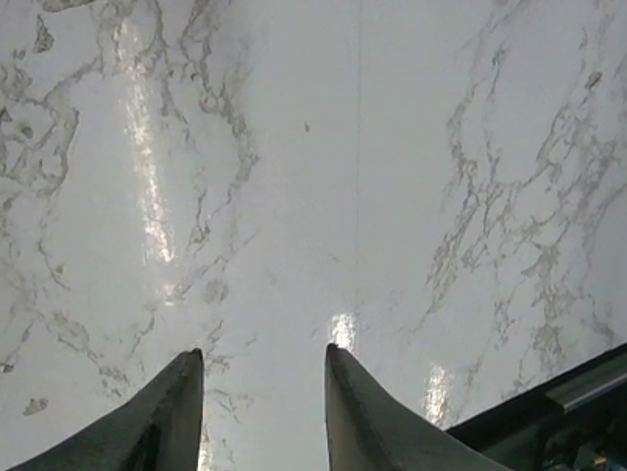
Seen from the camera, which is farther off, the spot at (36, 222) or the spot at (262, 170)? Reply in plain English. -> I think the spot at (262, 170).
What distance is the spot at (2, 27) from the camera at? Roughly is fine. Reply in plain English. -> Depth: 8 inches.
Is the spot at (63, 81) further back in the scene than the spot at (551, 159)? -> No
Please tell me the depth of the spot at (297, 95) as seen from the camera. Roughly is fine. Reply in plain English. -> Estimated at 10 inches.
